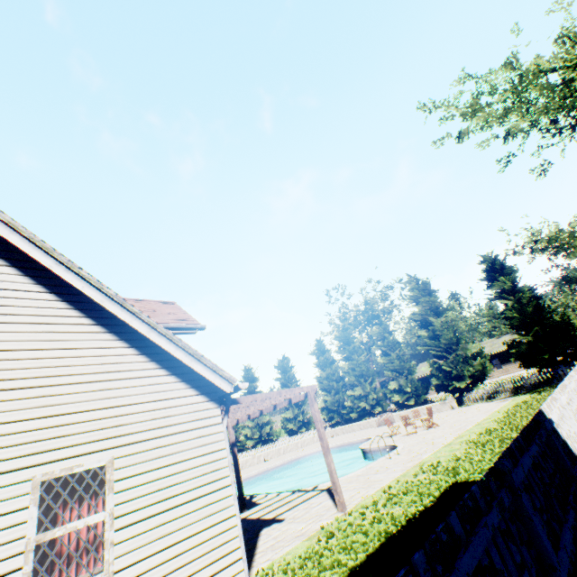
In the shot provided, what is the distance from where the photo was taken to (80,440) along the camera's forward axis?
4711mm

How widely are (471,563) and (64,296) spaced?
690 centimetres

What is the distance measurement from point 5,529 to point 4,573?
18.7 inches

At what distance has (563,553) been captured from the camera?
3.13 metres

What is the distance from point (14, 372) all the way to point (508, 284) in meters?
32.1

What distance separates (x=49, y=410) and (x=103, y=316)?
72.2 inches

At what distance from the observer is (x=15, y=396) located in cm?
448

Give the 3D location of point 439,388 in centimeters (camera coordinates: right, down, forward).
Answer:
(1486, 980, 2839)

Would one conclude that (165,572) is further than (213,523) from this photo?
No

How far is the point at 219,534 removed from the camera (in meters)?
5.29

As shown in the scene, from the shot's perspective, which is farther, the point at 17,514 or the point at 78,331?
the point at 78,331

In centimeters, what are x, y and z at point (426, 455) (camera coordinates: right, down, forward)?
(518, 625, 1079)

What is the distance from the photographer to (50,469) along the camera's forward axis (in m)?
4.33

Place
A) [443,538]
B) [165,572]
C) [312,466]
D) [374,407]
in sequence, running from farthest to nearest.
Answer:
[374,407]
[312,466]
[165,572]
[443,538]

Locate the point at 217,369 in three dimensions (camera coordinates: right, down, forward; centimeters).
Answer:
(-155, 177, 633)

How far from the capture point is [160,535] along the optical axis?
15.6ft

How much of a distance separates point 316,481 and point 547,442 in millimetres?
23482

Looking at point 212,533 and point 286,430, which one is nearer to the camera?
point 212,533

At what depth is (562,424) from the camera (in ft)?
19.9

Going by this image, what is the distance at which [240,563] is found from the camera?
208 inches

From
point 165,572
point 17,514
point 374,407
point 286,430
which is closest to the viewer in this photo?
point 17,514

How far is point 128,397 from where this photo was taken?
5434mm

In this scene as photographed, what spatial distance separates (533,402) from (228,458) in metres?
18.2
